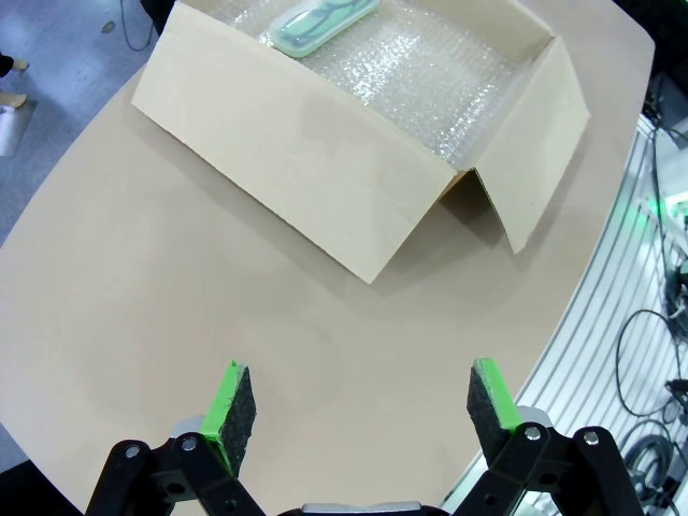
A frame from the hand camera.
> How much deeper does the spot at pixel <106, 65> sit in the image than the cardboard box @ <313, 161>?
The spot at pixel <106, 65> is 42.7 in farther back.
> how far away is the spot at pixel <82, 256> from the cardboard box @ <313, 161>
Approximately 10.9 in.
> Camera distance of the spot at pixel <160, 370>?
Approximately 14.0 in.
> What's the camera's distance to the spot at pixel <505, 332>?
Roughly 15.6 in from the viewpoint.
